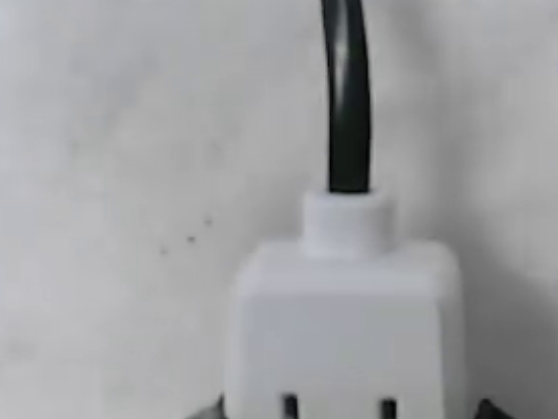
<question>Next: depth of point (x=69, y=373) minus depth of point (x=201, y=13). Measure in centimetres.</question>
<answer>2.4 centimeters.</answer>
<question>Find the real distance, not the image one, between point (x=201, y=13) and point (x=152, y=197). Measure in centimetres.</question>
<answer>2.8 centimeters.</answer>
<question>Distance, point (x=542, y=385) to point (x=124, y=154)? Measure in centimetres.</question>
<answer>7.0 centimeters.</answer>
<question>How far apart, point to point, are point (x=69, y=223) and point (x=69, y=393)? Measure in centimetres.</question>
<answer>3.0 centimeters.</answer>
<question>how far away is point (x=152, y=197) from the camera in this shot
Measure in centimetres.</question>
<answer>13.9 centimeters.</answer>
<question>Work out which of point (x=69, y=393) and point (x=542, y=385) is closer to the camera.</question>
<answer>Point (x=542, y=385).</answer>
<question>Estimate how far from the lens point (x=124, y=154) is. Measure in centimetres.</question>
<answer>13.8 centimeters.</answer>
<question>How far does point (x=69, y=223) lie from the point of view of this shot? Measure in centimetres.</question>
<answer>14.4 centimeters.</answer>
